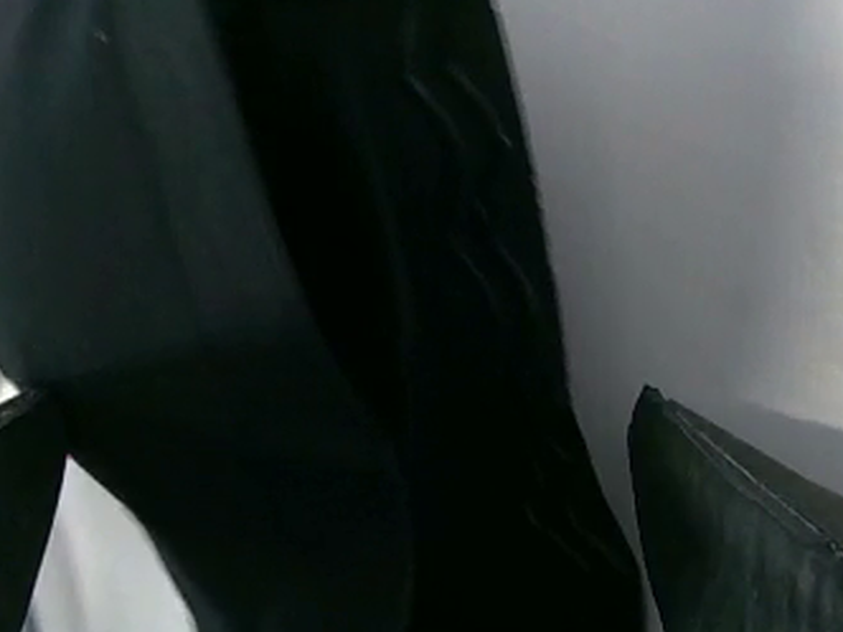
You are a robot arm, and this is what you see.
> Estimate the straight-line distance from the gripper tips to the black fabric at pixel (247, 234). Use inches. Number only.
1.8
